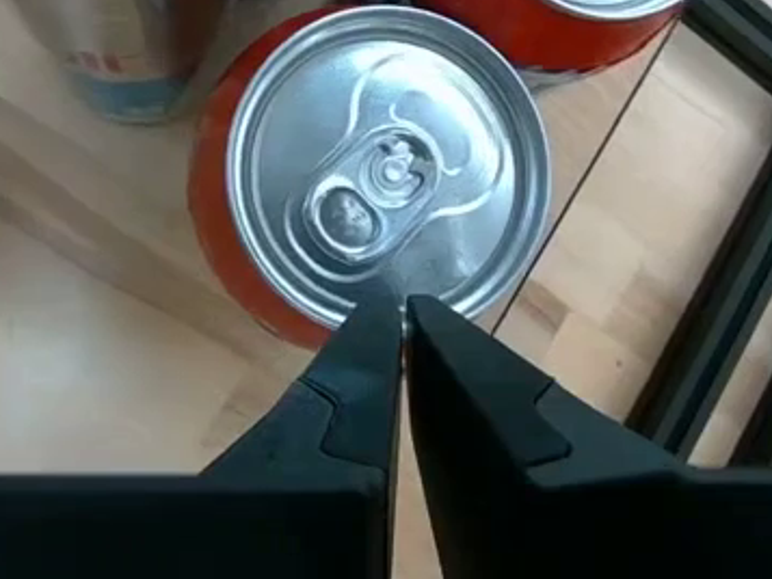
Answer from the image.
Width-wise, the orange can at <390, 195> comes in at 4.5cm.
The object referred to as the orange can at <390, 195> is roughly 6.3cm long.
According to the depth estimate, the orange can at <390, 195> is 11.7cm from the camera.
